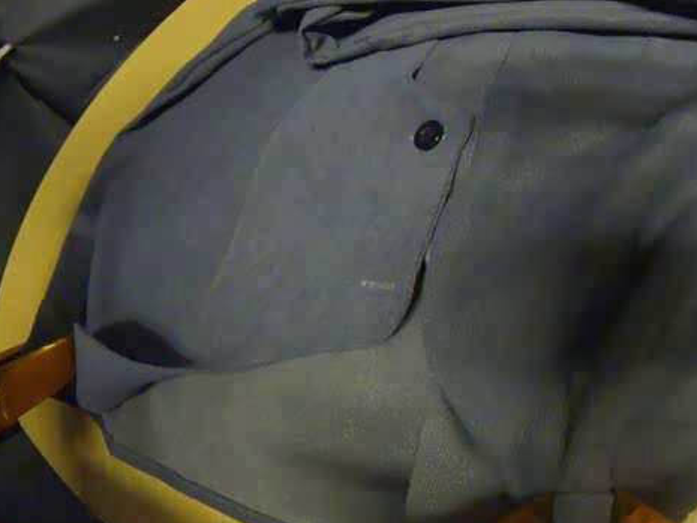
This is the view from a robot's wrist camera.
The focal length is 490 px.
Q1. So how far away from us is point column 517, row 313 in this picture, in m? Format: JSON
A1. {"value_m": 0.139}

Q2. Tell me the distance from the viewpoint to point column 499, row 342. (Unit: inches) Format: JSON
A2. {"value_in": 5.4}

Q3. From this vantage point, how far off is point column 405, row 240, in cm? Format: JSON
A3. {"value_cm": 16.8}

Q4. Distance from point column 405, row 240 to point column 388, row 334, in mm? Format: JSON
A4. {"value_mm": 38}

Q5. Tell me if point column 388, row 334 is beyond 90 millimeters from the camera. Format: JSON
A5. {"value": true}

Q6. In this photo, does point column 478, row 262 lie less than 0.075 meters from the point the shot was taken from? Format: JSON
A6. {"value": false}

